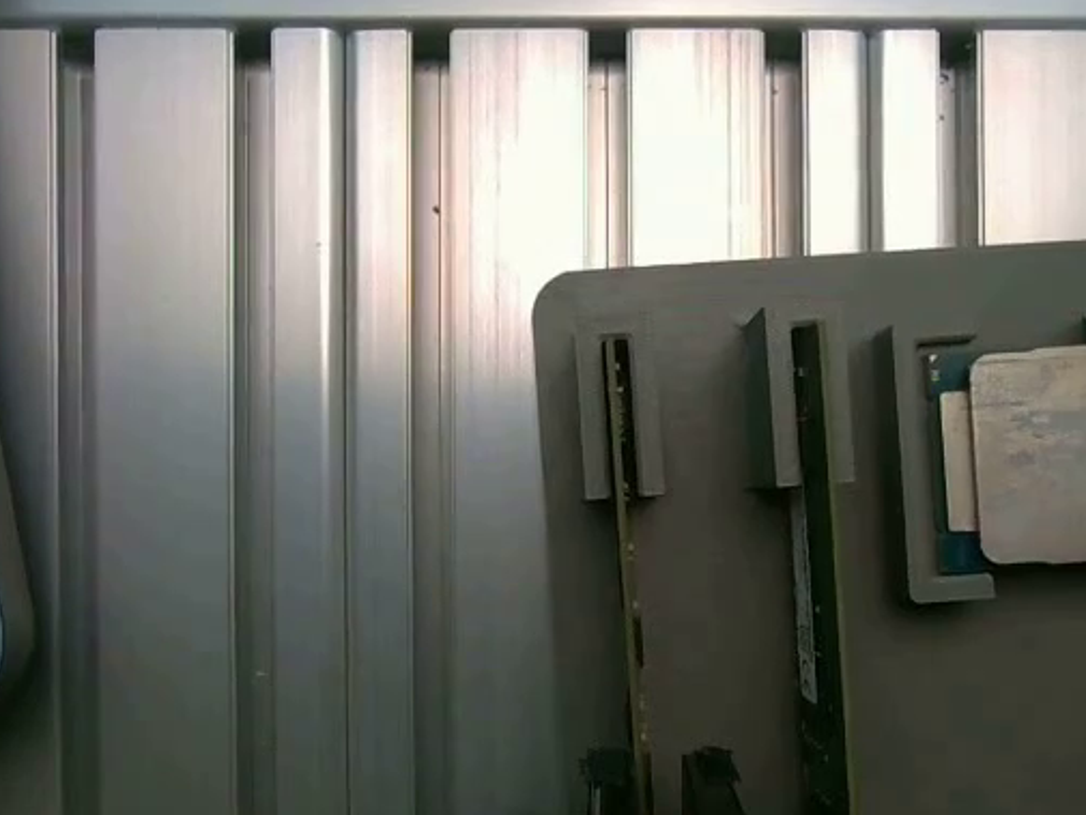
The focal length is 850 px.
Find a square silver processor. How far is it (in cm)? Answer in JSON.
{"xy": [1069, 452], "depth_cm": 16.9}
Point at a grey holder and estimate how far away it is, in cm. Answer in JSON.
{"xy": [992, 719], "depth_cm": 18.2}
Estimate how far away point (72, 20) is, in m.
0.190
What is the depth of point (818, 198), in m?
0.192
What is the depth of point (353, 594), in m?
0.189
